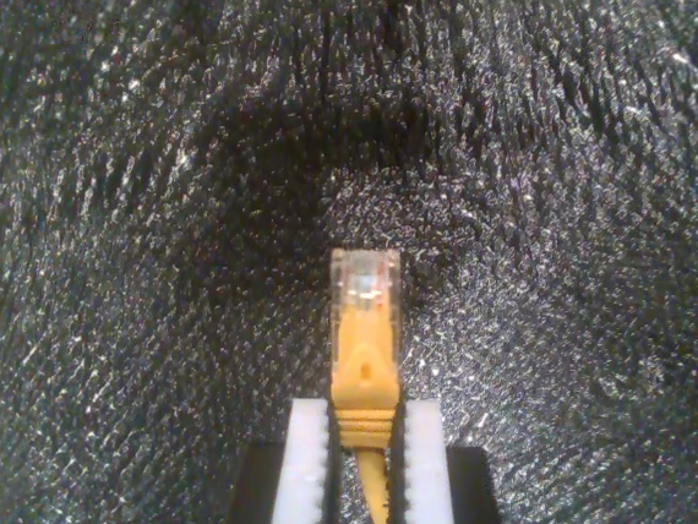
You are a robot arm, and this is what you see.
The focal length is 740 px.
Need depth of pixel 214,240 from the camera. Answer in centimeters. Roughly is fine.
42
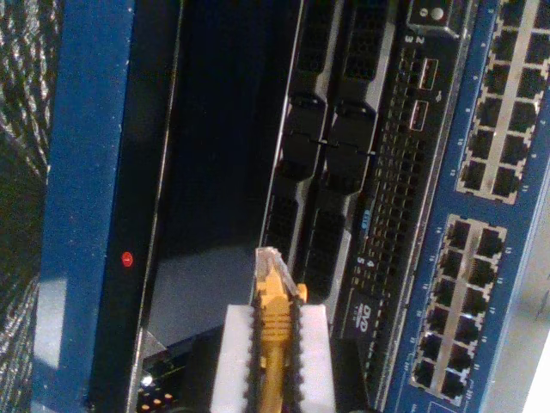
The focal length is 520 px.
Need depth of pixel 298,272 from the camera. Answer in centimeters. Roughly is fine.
28
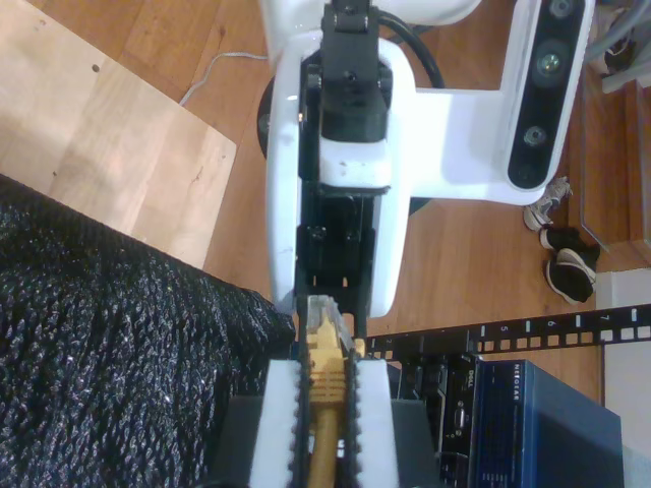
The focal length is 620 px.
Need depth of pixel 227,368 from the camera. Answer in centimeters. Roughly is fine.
59
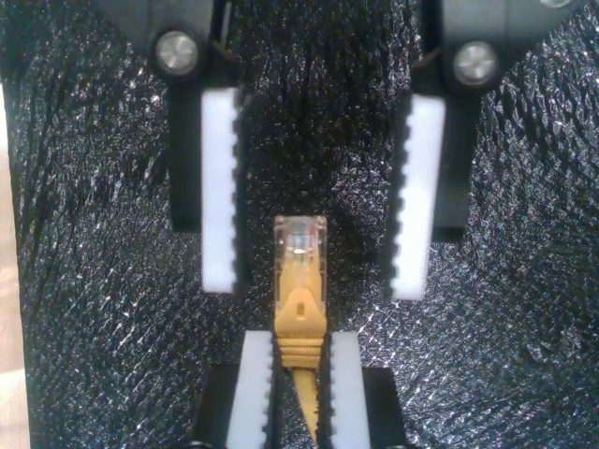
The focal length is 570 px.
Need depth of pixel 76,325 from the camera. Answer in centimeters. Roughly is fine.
41
